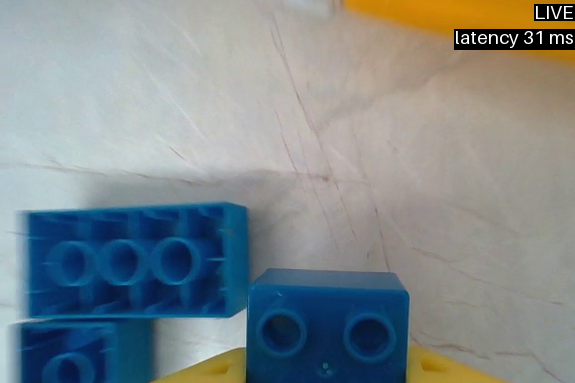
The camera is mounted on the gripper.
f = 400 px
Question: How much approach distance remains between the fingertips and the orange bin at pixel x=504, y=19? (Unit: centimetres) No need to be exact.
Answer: 3 cm

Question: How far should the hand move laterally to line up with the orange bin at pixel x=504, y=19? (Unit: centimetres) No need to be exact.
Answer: right 4 cm

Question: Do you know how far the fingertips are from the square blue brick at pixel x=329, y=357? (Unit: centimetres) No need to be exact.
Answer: 2 cm

